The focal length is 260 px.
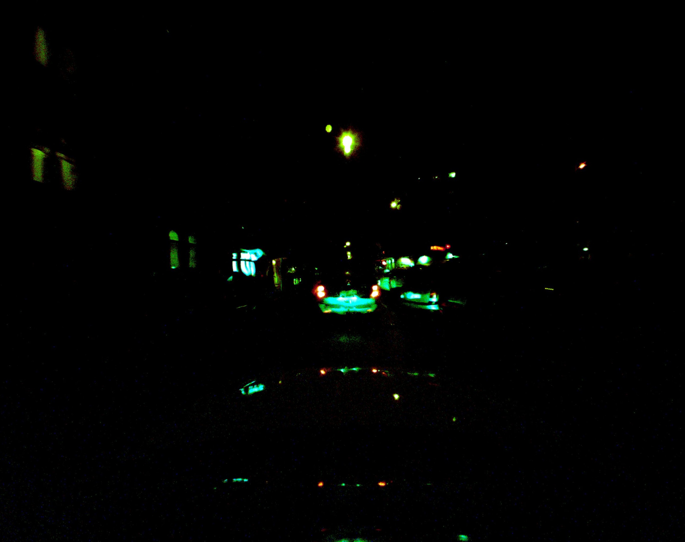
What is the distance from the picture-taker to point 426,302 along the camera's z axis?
7.67 m

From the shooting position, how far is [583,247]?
13.6m

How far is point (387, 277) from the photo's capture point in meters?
16.6

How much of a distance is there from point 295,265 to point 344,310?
4630 cm

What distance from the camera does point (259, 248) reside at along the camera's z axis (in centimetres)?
2312

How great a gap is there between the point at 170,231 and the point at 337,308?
30.1ft

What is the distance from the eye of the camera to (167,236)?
11455mm

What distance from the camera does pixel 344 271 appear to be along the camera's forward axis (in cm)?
767

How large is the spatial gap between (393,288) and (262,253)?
12.2 m

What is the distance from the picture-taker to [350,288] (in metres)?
7.59

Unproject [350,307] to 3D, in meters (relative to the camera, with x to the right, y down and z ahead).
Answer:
(0.09, 1.09, 7.51)

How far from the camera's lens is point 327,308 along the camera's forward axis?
751 cm

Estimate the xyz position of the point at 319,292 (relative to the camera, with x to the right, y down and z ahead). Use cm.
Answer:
(-85, 68, 769)

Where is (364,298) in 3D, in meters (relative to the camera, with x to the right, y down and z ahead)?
(0.51, 0.84, 7.56)

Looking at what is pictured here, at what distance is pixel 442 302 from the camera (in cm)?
593
